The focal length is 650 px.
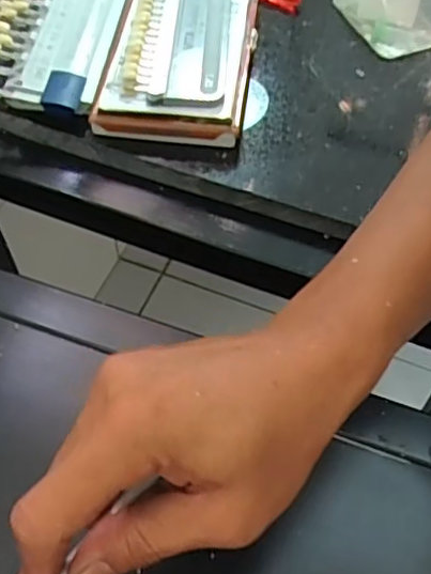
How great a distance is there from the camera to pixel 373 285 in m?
0.284

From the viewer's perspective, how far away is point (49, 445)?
38.6cm

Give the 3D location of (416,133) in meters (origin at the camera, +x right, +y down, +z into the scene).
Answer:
(0.133, -0.102, 0.426)

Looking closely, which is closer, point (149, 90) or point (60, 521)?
point (60, 521)

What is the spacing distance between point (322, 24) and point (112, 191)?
20.8cm

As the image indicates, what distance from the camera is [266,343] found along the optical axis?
0.906 ft

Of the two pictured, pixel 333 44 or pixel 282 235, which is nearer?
pixel 282 235

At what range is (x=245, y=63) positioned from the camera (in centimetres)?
44.4

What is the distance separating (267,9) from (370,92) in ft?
0.419

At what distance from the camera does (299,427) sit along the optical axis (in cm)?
25.4

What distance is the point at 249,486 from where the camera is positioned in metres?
0.246

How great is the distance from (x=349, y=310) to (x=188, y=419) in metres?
0.087

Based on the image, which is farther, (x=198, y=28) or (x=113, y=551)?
(x=198, y=28)

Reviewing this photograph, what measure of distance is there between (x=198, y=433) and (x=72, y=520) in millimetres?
53

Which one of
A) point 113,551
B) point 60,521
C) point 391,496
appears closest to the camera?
point 60,521

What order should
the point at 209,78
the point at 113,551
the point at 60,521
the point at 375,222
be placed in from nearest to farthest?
the point at 60,521 → the point at 113,551 → the point at 375,222 → the point at 209,78

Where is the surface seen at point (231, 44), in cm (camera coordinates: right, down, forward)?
(1.1, -16.7, 44.4)

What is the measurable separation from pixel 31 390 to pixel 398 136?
0.935ft

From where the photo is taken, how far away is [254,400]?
24.8 cm

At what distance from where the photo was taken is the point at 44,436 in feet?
1.276

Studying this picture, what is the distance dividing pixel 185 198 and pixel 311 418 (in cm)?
21.3

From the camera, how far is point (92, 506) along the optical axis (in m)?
0.234

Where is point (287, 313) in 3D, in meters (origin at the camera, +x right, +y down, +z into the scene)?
(0.032, 0.012, 0.295)
